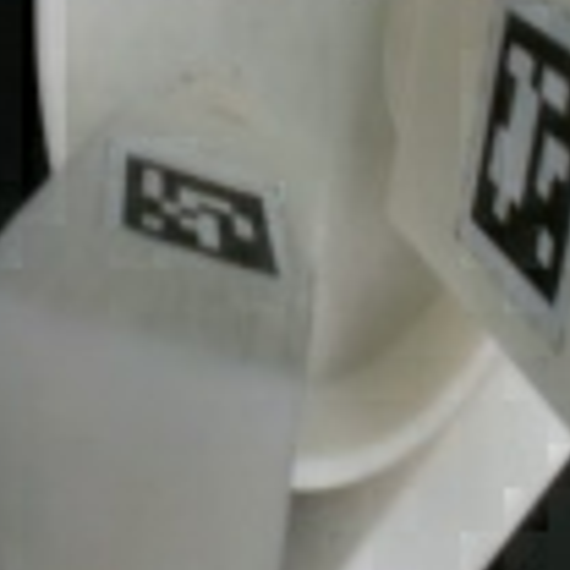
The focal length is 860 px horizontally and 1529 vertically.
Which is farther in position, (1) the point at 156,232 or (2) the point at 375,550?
(2) the point at 375,550

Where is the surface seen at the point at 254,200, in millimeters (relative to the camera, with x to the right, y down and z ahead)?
(-5, -7, 129)

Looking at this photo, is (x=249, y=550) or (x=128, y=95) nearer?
(x=249, y=550)

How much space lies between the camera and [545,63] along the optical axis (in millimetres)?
128

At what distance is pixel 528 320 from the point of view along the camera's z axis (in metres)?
0.13

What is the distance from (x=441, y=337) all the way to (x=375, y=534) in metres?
0.03

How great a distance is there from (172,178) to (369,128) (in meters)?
0.06

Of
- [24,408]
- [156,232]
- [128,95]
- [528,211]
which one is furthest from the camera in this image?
[128,95]

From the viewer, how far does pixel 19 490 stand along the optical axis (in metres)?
0.09

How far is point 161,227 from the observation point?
110 millimetres

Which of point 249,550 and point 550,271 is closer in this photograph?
point 249,550

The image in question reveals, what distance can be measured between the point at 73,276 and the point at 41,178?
9.1 cm

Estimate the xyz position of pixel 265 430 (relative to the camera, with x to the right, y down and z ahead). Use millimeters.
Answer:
(-2, 9, 91)

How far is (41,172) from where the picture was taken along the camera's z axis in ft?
0.58

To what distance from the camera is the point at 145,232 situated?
0.11 m

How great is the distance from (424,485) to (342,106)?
0.05m

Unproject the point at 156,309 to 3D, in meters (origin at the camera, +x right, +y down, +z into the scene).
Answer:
(-0.014, 0.001, 0.092)

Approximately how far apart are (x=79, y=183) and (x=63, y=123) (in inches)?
1.52

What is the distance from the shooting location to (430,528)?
178 millimetres

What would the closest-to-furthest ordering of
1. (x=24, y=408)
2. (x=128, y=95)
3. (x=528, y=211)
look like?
(x=24, y=408) → (x=528, y=211) → (x=128, y=95)

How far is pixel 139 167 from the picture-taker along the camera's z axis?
125 mm

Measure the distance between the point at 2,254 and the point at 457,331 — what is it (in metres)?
0.11

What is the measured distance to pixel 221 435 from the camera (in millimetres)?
91
